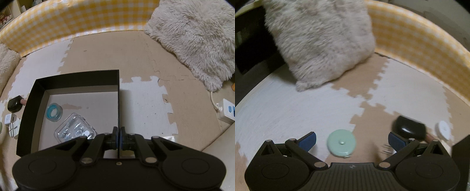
The mint-green round case located at (341, 143) vs the spot at pixel (356, 128): is the first one nearer the camera?
Answer: Yep
The spot at pixel (408, 21) vs the spot at pixel (284, 35): is the first one nearer the camera?
Answer: Nope
The white round case located at (443, 130) vs the spot at pixel (294, 81): is the first one nearer the camera?
Answer: Yep
The foam mat located at (293, 112) vs the spot at pixel (443, 117): is the first one nearer the camera?
Answer: Yep
